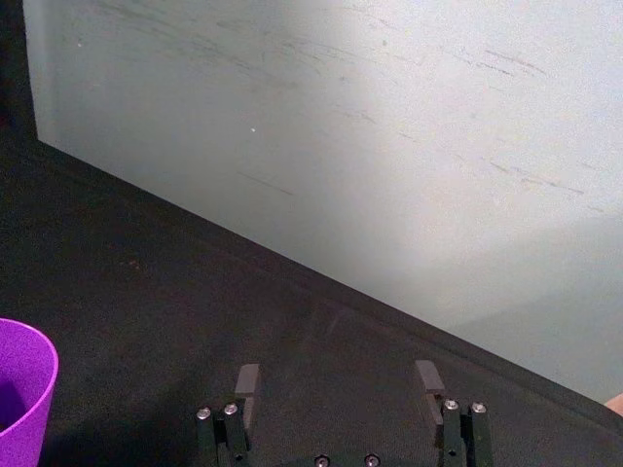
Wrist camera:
Is the spot at (538, 424) located more distant from the camera compared to the spot at (63, 88)? Answer yes or no.
Answer:
No.
whether the spot at (122, 409) is farther from the viewer than the spot at (295, 116)
Answer yes or no.
Answer:
No.
At what distance from the camera does the spot at (272, 36) appear, in centimeters?
Answer:
63.9 cm.
please estimate depth for the spot at (26, 20)
[centimeters]
Answer:
77.0 cm.
Give the depth of the spot at (168, 167) relative to the camera. [centimeters]
Answer:
79.9 cm.
How far is the spot at (272, 36) from the spot at (295, 116), in centimeters?
Answer:
13.5 cm.
Taking depth into account, what's the distance between the spot at (168, 167) and the spot at (122, 409), in centimeters?
Answer:
64.0 cm.
